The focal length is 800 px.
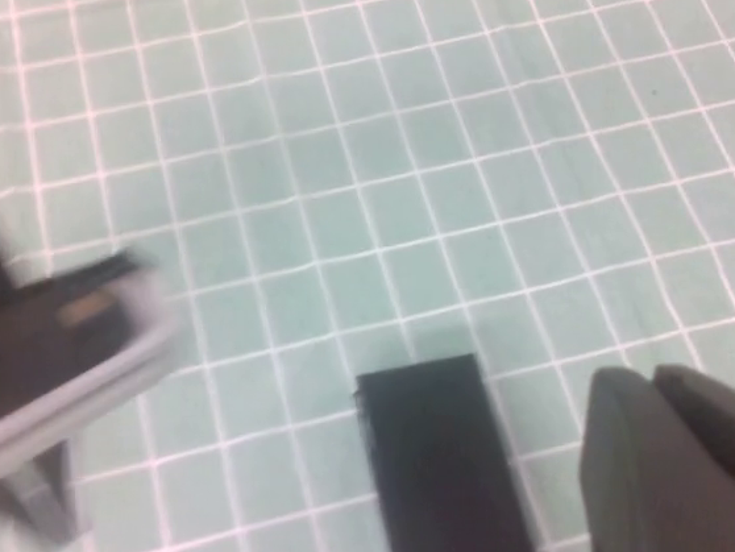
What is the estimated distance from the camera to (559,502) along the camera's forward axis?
452mm

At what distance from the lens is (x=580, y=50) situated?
1.903 ft

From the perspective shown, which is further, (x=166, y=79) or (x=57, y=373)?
(x=166, y=79)

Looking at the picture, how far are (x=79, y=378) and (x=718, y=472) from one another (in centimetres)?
17.5

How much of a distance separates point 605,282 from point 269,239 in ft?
0.70

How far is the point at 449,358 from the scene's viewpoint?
44.0cm

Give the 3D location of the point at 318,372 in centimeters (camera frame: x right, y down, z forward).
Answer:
(-3.0, 5.8, 47.8)

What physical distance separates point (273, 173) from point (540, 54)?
0.21 metres

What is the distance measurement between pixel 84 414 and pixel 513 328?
322 millimetres

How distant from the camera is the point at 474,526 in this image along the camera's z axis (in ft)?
1.33

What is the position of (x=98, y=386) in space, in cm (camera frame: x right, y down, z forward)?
(-7.3, 3.0, 21.6)

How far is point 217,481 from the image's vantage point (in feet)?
1.47

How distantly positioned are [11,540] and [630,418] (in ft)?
1.39

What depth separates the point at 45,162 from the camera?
0.54 metres

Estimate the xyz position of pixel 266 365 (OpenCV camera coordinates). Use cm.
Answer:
(-6.1, 5.4, 47.9)

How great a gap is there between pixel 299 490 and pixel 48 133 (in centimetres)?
29.8

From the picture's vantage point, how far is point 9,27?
58.3 cm

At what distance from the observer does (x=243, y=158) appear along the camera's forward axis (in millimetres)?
539

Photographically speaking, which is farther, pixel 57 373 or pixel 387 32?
pixel 387 32

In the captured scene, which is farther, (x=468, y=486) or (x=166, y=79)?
(x=166, y=79)

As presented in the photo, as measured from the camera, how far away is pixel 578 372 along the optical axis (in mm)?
483

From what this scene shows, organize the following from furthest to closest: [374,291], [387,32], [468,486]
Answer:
[387,32]
[374,291]
[468,486]

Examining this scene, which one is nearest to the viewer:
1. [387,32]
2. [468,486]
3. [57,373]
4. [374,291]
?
[57,373]
